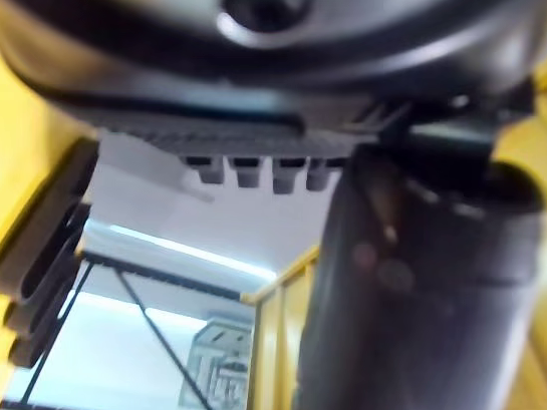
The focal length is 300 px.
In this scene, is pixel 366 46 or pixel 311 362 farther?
pixel 311 362

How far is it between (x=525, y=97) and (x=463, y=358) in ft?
0.13

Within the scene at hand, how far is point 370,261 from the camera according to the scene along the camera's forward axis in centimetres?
5.0

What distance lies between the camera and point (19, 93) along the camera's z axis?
35.0cm

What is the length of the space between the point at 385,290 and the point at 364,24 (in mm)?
39

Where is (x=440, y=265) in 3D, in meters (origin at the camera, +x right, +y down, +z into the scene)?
(0.025, 0.009, 0.044)

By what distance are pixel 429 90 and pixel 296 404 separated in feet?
0.22

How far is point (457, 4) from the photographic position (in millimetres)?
38

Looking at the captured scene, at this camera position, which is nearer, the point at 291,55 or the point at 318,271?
the point at 291,55

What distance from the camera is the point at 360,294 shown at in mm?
51

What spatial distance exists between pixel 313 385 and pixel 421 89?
2.26 inches

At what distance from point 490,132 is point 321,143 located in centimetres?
3.1

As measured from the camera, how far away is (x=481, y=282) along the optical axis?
0.04 metres

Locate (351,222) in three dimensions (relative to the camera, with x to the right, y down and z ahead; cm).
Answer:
(1.4, 0.3, 5.3)

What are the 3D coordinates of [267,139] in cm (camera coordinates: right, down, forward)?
(-0.1, -1.4, 6.5)

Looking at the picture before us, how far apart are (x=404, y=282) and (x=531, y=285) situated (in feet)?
0.05

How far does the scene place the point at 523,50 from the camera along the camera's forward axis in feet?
0.13

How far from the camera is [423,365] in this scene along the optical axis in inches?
1.83

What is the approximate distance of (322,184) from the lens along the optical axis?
0.393ft

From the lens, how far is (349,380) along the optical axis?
5.3cm

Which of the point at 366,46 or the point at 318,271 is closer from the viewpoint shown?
the point at 366,46
